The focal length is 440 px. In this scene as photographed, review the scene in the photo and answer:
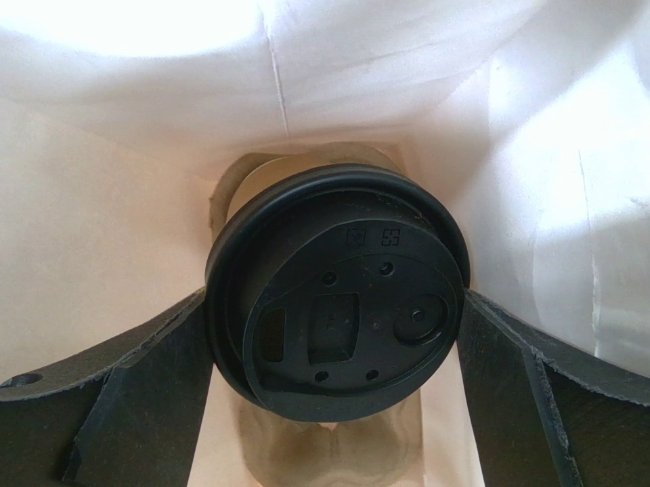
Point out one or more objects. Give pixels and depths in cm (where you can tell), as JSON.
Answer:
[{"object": "takeout coffee", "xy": [340, 305], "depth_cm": 12.5}, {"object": "paper bag", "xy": [55, 274]}]

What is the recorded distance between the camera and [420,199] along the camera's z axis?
0.13m

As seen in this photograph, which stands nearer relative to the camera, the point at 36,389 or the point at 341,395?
the point at 36,389

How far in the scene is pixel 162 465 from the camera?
0.333ft

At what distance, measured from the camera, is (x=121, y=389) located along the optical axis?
0.08m

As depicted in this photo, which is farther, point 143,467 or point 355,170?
point 355,170

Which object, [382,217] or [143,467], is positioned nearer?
[143,467]

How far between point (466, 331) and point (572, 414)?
61 millimetres

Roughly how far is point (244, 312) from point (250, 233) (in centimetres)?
2.2

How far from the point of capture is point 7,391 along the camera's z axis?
0.06m

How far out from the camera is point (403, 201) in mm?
133

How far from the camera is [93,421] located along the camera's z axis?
0.07 m

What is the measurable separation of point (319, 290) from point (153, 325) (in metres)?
0.04

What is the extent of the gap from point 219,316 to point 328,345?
0.108 feet

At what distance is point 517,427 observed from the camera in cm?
9.6

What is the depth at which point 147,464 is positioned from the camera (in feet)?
0.31

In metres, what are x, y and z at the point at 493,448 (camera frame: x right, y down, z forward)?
(0.043, 0.052, 0.110)

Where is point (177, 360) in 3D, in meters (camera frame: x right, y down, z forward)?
(-0.036, 0.029, 0.109)
